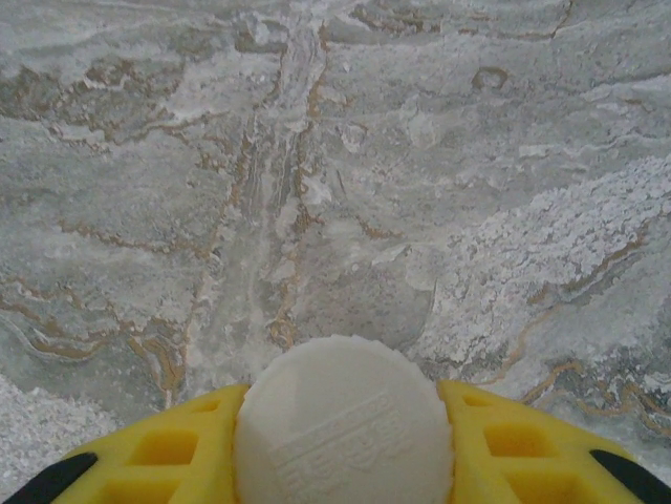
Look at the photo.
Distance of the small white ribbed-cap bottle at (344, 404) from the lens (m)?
0.07 metres.

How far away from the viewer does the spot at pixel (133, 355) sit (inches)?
7 inches.

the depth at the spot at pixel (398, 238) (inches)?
6 inches.

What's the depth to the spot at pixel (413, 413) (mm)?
74 millimetres.

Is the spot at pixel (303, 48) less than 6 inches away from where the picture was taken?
No.

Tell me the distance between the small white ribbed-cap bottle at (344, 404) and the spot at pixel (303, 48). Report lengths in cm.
16 centimetres.

